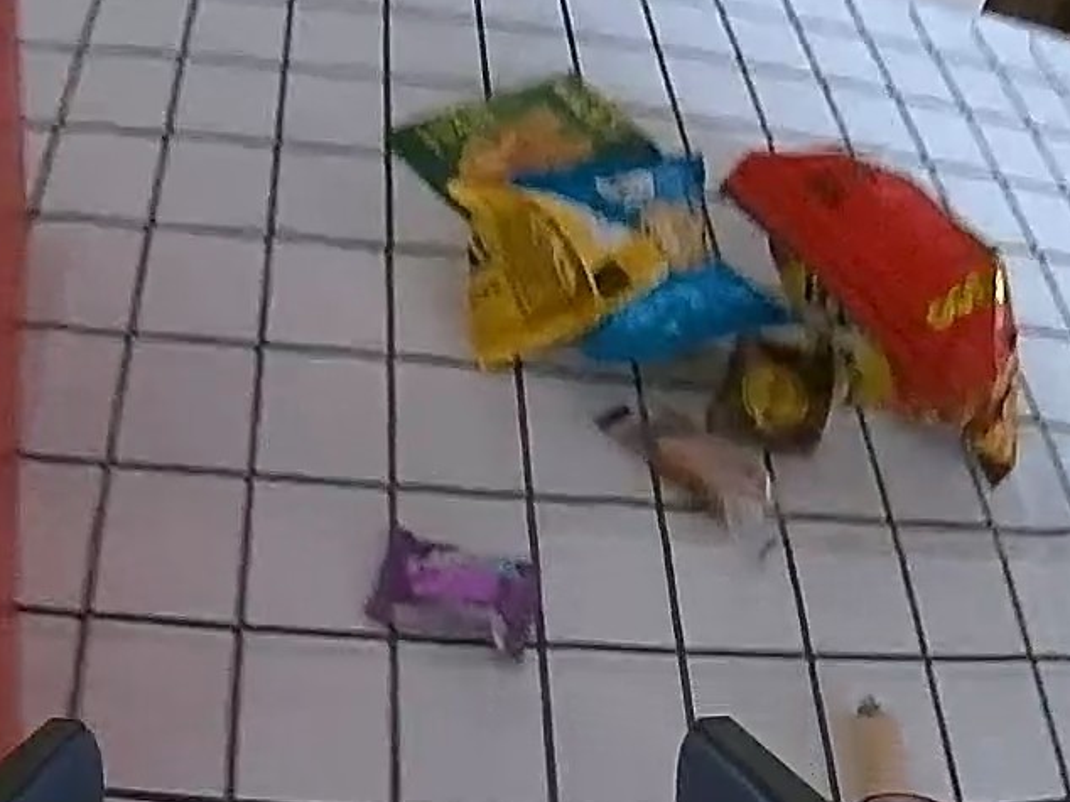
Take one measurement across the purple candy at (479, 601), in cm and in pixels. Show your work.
Physical size ≈ 4.2 cm
Edge pixels: (379, 573), (538, 618)
Apparent size = sqrt((538 - 379)^2 + (618 - 573)^2) = 165 px
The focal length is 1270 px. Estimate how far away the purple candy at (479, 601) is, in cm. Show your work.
Depth = focal length * physical size / apparent size = 1270 * 4.2 / 165 = 32.3 cm
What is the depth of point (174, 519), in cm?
32.1
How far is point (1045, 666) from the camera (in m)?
0.33
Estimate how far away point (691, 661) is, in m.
0.32
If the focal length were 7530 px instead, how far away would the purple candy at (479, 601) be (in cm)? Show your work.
Depth = focal length * physical size / apparent size = 7530 * 4.2 / 165 = 191.7 cm
